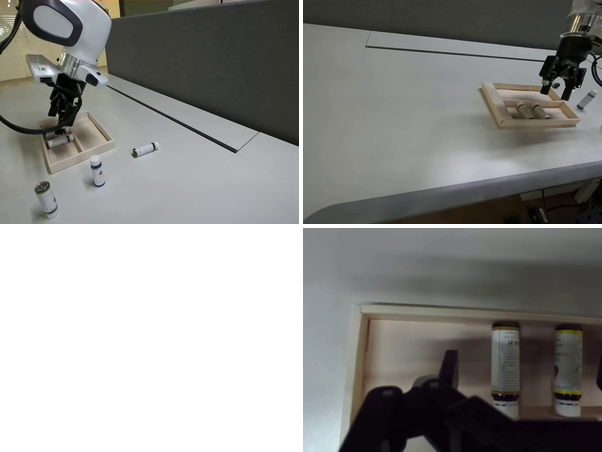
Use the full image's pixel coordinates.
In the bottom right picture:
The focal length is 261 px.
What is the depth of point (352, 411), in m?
0.19
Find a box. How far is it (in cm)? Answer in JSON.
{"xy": [429, 311], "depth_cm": 20.8}
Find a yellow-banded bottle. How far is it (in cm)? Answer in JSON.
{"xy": [568, 366], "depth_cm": 22.8}
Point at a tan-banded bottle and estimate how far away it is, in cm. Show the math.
Position in the image: (505, 362)
Endpoints: (491, 370), (519, 370)
Span in the image = 519 - 491 = 28 px
Actual span ≈ 2.3 cm
Distance = focal length × actual span / span in the image = 261 × 2.3 / 28 = 21.4 cm
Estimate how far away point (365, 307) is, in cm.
19.7
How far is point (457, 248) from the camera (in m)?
0.25
